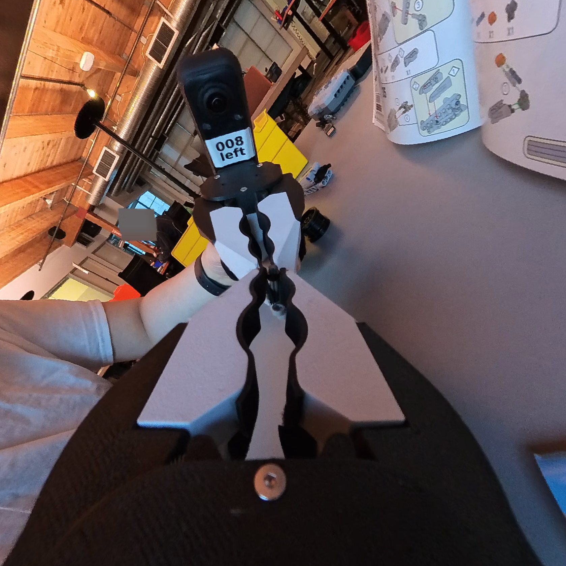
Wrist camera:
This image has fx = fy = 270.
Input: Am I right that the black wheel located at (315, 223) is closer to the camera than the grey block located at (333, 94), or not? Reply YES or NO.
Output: YES
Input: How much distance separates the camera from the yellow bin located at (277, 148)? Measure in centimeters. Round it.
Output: 44 centimeters from the camera.
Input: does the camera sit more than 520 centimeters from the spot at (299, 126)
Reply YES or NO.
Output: NO
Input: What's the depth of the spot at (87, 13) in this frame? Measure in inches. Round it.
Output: I'd say 161 inches.
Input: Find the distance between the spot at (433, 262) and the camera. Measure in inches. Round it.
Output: I'd say 6 inches.
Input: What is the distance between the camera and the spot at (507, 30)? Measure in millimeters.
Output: It's roughly 115 millimeters from the lens.
